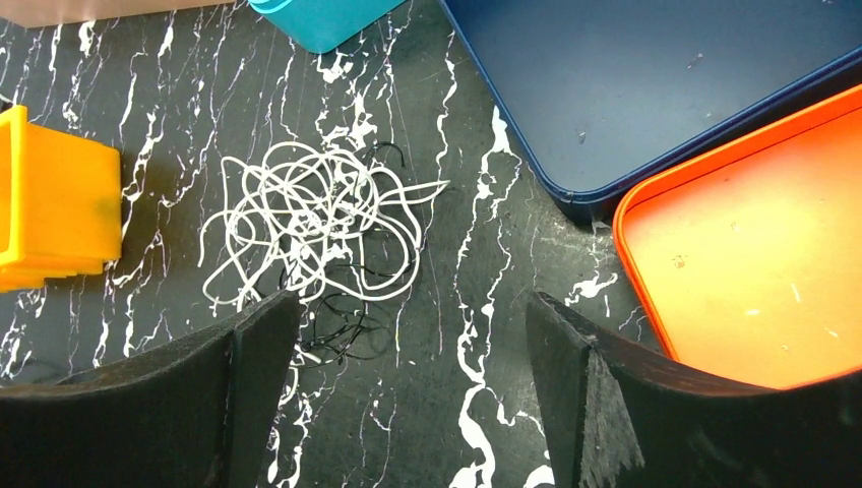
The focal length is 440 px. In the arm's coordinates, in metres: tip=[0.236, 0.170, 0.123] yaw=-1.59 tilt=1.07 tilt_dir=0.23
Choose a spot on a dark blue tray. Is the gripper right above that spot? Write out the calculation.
Dark blue tray: at (632, 81)
Where the gripper would land: (497, 304)
Gap right in the picture: about 0.079 m
Gap up in the picture: about 0.115 m
Picture right, in the arm's axes = (cos(yaw), sin(yaw)) = (cos(-1.59), sin(-1.59)) = (-0.019, -1.000)
Picture up, in the arm's axes = (-sin(yaw), cos(yaw)) = (1.000, -0.019)
Move = gap right * picture right + gap up * picture up = 0.079 * (-0.019, -1.000) + 0.115 * (1.000, -0.019) = (0.113, -0.081) m
New position = tip + move = (0.236, 0.170) + (0.113, -0.081) = (0.349, 0.089) m
Length of the move = sqrt(0.113^2 + (-0.081)^2) = 0.139 m
Lined up (within 0.02 m)? 0.139 >= 0.02, so no
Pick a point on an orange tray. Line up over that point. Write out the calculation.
Orange tray: at (737, 228)
Where the gripper would land: (497, 304)
Gap right in the picture: about 0.118 m
Gap up in the picture: about 0.033 m
Picture right, in the arm's axes = (cos(yaw), sin(yaw)) = (cos(-1.59), sin(-1.59)) = (-0.019, -1.000)
Picture up, in the arm's axes = (-sin(yaw), cos(yaw)) = (1.000, -0.019)
Move = gap right * picture right + gap up * picture up = 0.118 * (-0.019, -1.000) + 0.033 * (1.000, -0.019) = (0.031, -0.119) m
New position = tip + move = (0.236, 0.170) + (0.031, -0.119) = (0.267, 0.051) m
Length of the move = sqrt(0.031^2 + (-0.119)^2) = 0.123 m
Lined up to begin with (within 0.02 m)? 0.123 >= 0.02, so no
